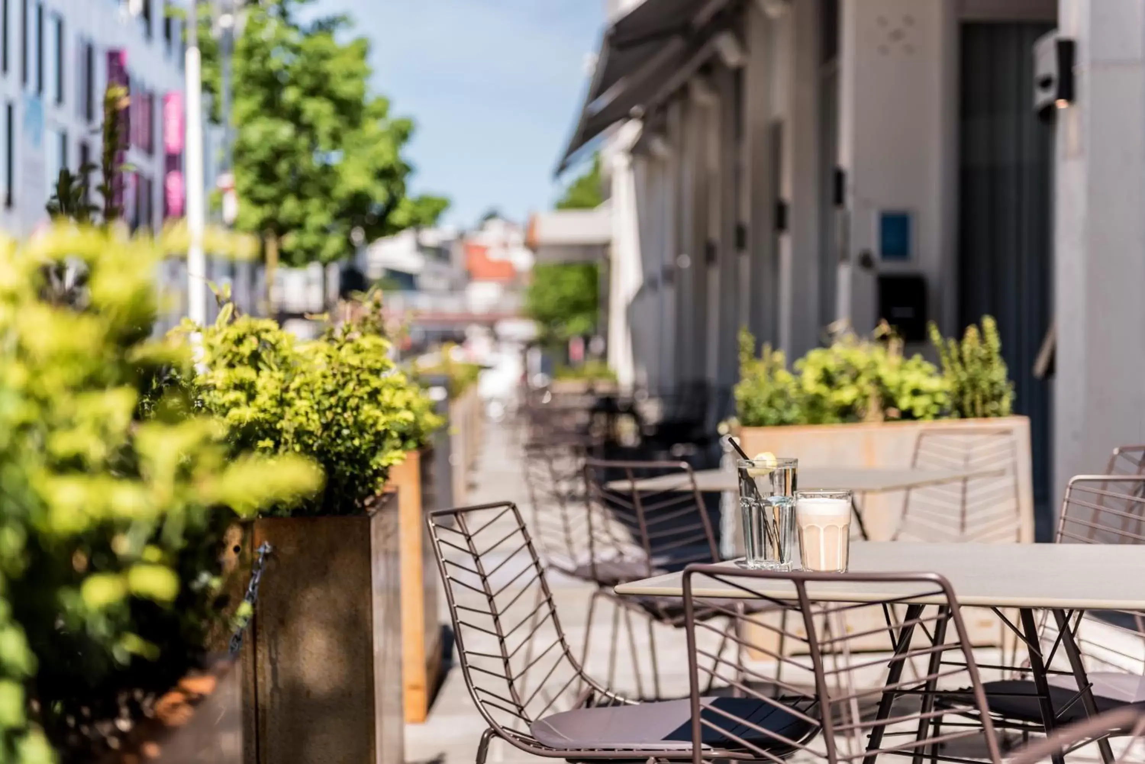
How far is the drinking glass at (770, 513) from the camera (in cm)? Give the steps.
Opposite edges: (766, 459), (764, 568)
True size ≈ 21.9 cm
Apparent size = √((766 − 764)² + (568 − 459)²) = 109 px
Focal length ≈ 1580 px
Depth = focal length × true size ÷ apparent size = 1580 × 21.9 ÷ 109 = 317.4 cm
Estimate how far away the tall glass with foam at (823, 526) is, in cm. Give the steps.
Opposite edges: (824, 490), (824, 572)
True size ≈ 15.8 cm
Apparent size = 572 − 490 = 82 px
Depth = focal length × true size ÷ apparent size = 1580 × 15.8 ÷ 82 = 304.4 cm
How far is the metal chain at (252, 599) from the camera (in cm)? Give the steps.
Opposite edges: (268, 541), (230, 655)
True size ≈ 23.5 cm
Apparent size = √((268 − 230)² + (655 − 541)²) = 120 px
Depth = focal length × true size ÷ apparent size = 1580 × 23.5 ÷ 120 = 309.4 cm
